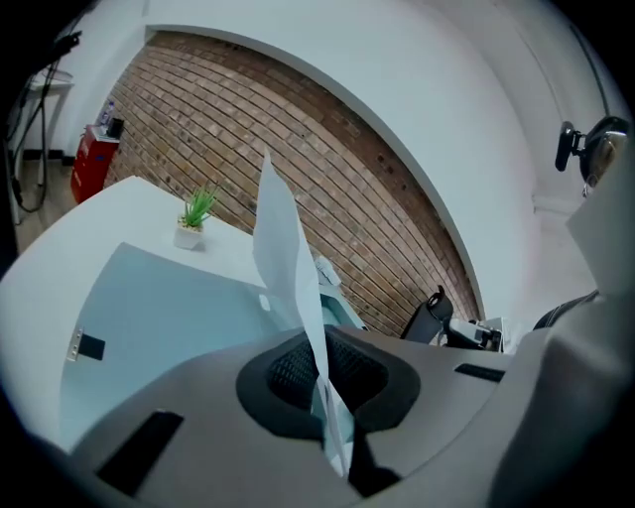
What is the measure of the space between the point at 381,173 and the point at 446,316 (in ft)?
3.189

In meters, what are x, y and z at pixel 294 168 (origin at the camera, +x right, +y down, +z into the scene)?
(-0.109, -0.379, 0.612)

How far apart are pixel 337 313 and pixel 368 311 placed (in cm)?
58.7

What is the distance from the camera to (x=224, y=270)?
0.266m

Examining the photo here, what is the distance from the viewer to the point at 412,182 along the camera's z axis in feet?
2.222

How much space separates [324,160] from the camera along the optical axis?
24.18 inches

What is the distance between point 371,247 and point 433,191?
419mm

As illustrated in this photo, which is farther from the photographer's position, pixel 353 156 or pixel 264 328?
pixel 353 156

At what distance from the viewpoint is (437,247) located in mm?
814

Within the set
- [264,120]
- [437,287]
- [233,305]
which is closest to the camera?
[233,305]

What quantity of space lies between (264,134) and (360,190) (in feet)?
1.698

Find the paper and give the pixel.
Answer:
[283,238]

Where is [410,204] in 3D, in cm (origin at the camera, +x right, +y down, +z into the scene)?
(49.3, -26.0, 71.5)

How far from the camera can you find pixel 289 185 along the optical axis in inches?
24.83

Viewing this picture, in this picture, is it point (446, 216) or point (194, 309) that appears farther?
point (446, 216)

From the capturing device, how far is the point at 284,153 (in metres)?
0.586

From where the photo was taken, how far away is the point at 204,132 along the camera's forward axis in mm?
496

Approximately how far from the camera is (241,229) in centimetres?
66.6
